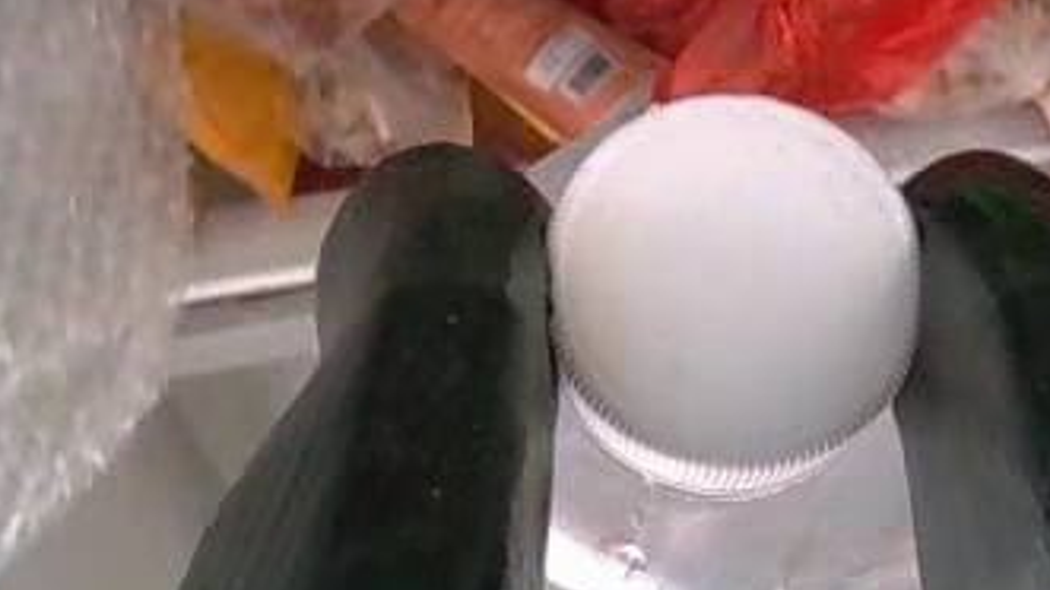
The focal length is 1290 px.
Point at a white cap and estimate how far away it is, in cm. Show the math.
Pixel: (734, 252)
Endpoints: (722, 100), (750, 495)
Span in the image = √((750 - 722)² + (495 - 100)²) = 396 px
True span ≈ 2.9 cm
Distance from the camera = focal length · true span / span in the image = 1290 · 2.9 / 396 = 9.4 cm
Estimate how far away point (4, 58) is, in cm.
24.7
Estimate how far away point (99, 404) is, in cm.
30.6
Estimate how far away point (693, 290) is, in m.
0.092
